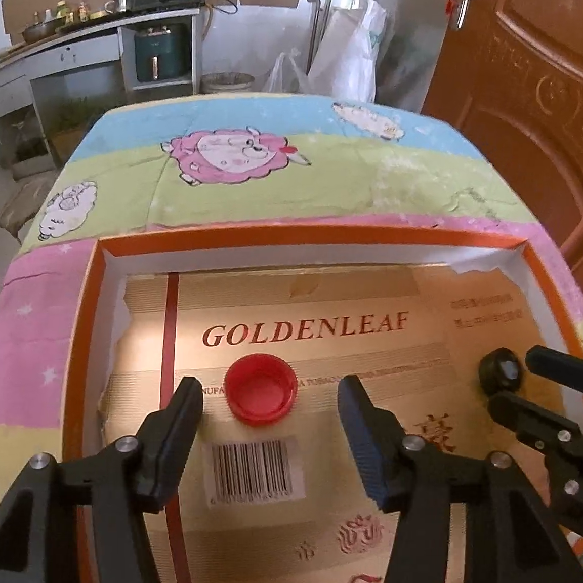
How broad is the red cap located at (259, 383)? Give it in cm.

about 3.0 cm

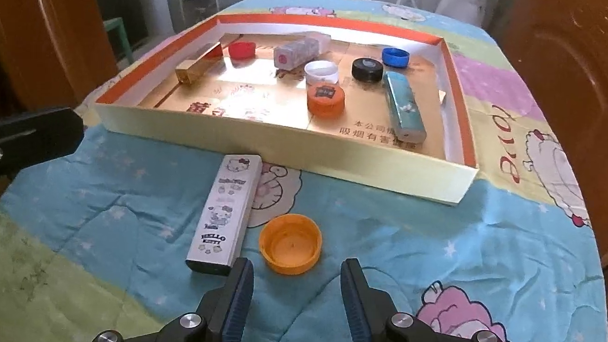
How broad is the orange cap located at (290, 243)? Give it in cm.

about 3.0 cm

